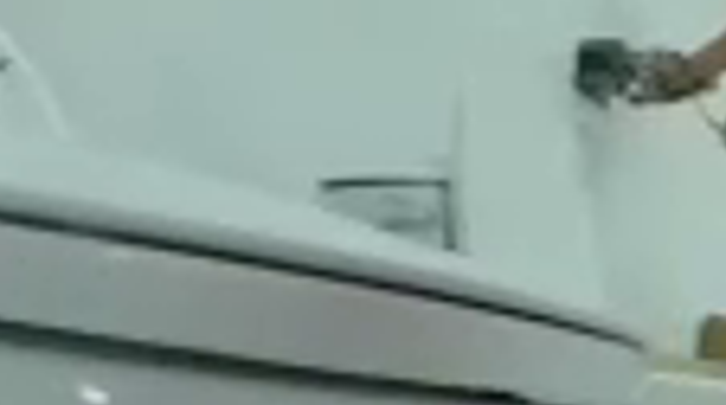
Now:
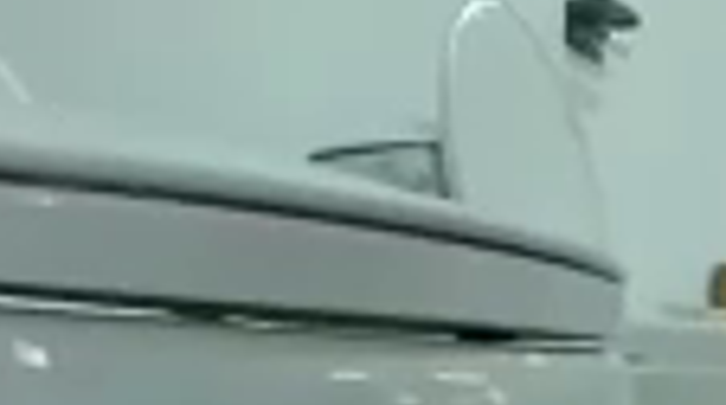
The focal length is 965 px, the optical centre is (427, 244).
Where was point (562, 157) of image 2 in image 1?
[572, 206]
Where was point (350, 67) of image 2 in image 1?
[366, 99]
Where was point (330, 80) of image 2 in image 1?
[346, 111]
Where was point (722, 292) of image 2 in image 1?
[711, 344]
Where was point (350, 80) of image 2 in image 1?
[364, 113]
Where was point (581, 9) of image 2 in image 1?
[592, 53]
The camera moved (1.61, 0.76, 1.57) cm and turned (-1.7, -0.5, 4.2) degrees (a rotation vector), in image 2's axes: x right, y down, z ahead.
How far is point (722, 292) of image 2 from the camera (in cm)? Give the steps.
Same point in image 1: (711, 344)
Lens distortion: small
With the camera's turn undone = (711, 344) rotated by (1.7, 0.5, -4.2) degrees = (725, 294)
Parallax in x = 725 − 722 = 3 px, too small to triangulate
Depth by eye ≈ 253.9 cm
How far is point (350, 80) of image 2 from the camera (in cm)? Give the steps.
Same point in image 1: (364, 113)
Lens distortion: small
With the camera's turn undone = (364, 113) rotated by (1.7, 0.5, -4.2) degrees = (362, 89)
Parallax in x = 362 − 350 = 12 px
Pixels from centre = 362 − 427 = -65 px
Depth = (focal length × move right − pixels from centre × move ahead) ÷ parallax = (965 × 1.61 − (-65) × 1.57) ÷ 12 = (1553.65 − (-102.05)) ÷ 12 = 1655.7 ÷ 12 = 138.0 cm
